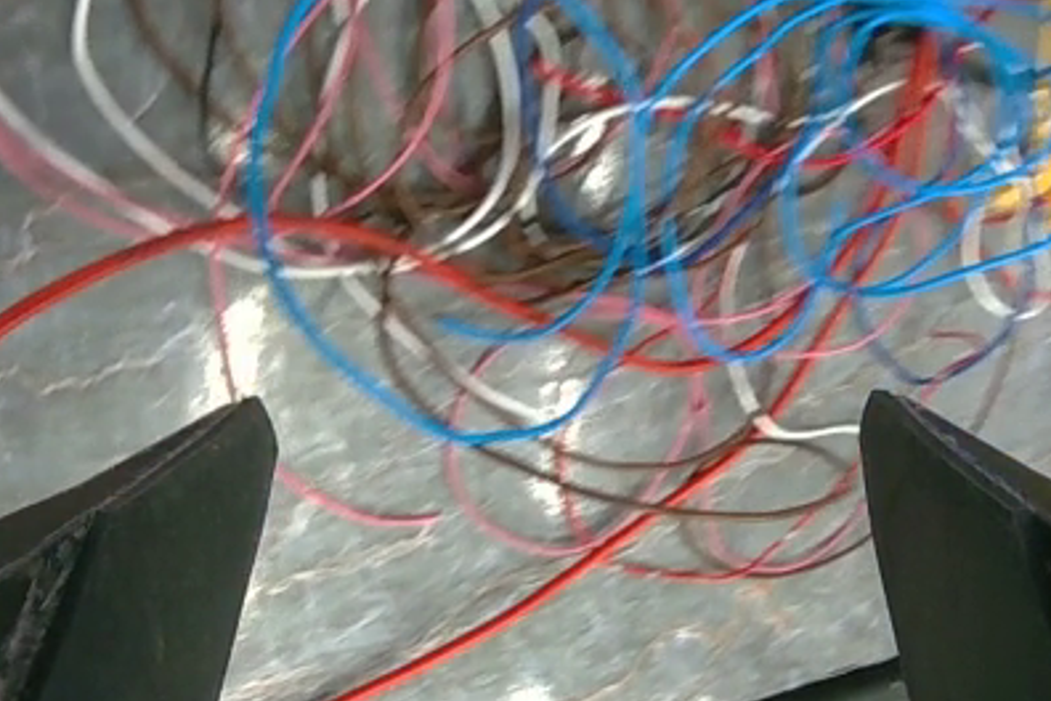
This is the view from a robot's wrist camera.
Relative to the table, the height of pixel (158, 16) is 0.000 meters.
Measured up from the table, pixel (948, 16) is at 0.032 meters.
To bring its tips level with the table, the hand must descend 0.092 meters.
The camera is 0.209 meters above the table.
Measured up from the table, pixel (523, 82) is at 0.018 meters.
